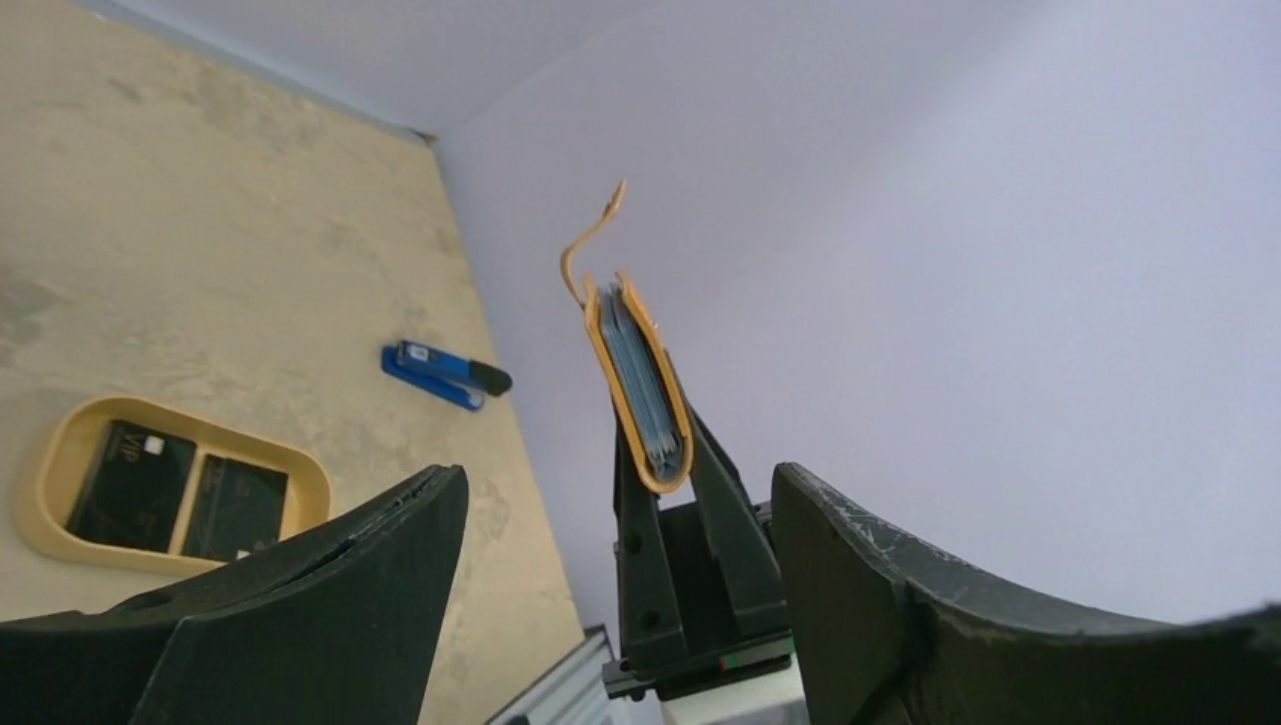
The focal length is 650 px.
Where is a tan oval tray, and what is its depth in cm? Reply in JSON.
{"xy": [50, 484], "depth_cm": 39.0}
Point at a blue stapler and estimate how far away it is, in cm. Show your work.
Pixel: (450, 376)
Edge pixels: (381, 355), (501, 395)
Span in the image = sqrt((501 - 381)**2 + (395 - 355)**2) = 126 px
Actual span ~ 14.3 cm
Distance from the camera = focal length * actual span / span in the image = 650 * 14.3 / 126 = 73.8 cm
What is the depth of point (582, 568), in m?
0.86
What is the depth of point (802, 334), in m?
0.75
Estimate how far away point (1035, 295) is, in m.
0.68
